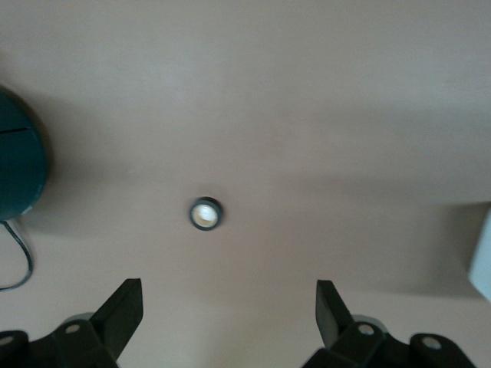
- how far forward along the tool axis is the tan core at (205, 214) relative to the finger tips
Give it in cm.
= 31.7
- Along the gripper frame's vertical axis, how far is the large dark teal drum at (17, 165) from where the gripper points (cm)? Positive means up.
= +7.1
- what sideways move puts the gripper in line with the tan core at (205, 214) (cm)? Count right as positive.
= -5.8
- Question for the scene: gripper goes 17 centimetres ahead in its facing direction — is the large dark teal drum at (17, 165) still beyond it?
= Yes
- Gripper needs to go left or right to reach the large dark teal drum at (17, 165)?
= left
